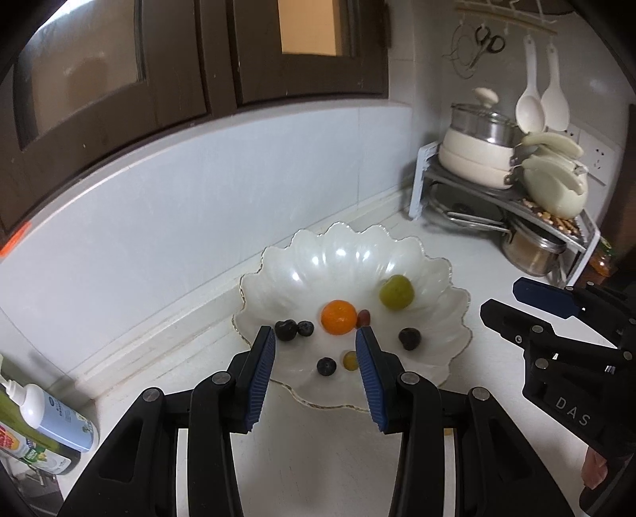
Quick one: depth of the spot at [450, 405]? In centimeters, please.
Approx. 6.5 cm.
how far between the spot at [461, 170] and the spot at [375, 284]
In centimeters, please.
Approx. 27.5 cm.
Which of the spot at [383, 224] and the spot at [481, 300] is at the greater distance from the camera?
The spot at [383, 224].
